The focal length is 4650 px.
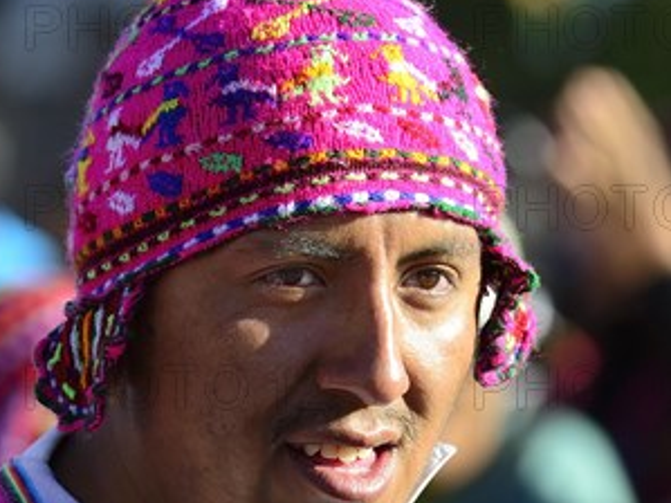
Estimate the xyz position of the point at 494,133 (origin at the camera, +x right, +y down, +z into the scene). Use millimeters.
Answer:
(174, -129, 5097)

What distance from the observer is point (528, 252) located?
13.9 meters

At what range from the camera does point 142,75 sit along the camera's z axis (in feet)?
16.1

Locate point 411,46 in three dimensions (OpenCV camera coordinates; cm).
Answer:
(8, -22, 494)

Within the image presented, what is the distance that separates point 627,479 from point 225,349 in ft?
20.9

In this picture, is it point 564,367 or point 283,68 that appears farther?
point 564,367

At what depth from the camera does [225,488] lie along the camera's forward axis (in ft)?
15.7

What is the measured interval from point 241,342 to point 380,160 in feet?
0.77

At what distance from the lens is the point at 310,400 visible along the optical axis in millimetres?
4721

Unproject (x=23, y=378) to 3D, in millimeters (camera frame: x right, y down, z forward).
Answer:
(-524, 213, 7809)

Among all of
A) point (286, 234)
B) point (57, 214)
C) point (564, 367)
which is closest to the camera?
point (286, 234)

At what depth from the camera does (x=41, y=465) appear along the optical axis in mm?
5078

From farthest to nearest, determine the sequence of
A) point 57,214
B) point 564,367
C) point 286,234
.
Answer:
point 57,214
point 564,367
point 286,234

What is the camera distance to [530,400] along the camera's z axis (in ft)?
36.2

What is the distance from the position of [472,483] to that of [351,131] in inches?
220

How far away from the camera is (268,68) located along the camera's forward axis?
476cm

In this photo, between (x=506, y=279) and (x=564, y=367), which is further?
(x=564, y=367)

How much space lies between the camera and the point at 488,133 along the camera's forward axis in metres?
5.04

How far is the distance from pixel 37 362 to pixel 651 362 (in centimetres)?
692

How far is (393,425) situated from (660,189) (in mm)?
7601

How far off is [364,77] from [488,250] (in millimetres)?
363

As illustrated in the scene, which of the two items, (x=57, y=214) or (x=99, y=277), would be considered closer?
(x=99, y=277)

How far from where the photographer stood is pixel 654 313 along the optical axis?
1195cm
